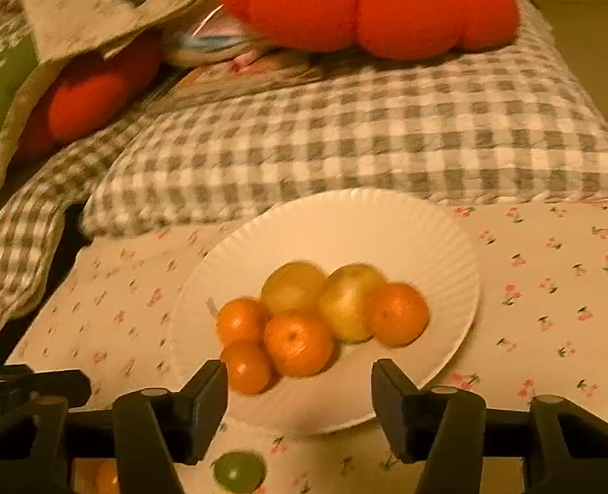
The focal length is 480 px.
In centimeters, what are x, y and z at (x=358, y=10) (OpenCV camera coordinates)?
(5.4, -23.6, 43.7)

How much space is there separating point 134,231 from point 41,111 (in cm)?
26.9

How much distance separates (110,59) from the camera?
23.97 inches

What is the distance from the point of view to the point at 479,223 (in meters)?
0.368

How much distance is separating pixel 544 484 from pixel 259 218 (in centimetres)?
34.4

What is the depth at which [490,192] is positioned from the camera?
0.384 m

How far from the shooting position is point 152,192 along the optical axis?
478 mm

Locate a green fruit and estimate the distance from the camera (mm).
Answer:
[238, 470], 254 mm

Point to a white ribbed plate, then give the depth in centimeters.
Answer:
(336,227), 37.4 centimeters

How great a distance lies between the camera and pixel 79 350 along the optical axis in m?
0.400

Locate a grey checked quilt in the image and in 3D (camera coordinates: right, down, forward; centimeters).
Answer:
[368, 129], at (5.7, -10.4, 41.7)

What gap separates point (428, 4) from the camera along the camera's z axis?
0.427 meters

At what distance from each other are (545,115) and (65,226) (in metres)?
0.514

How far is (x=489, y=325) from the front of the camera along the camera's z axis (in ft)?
0.992

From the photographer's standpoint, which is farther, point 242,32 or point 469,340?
point 242,32

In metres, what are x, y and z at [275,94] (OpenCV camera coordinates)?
(-0.032, -0.169, 0.516)

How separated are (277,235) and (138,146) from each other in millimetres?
249

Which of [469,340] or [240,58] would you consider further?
[240,58]

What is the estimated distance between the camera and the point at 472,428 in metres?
0.079

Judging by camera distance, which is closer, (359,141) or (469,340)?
(469,340)
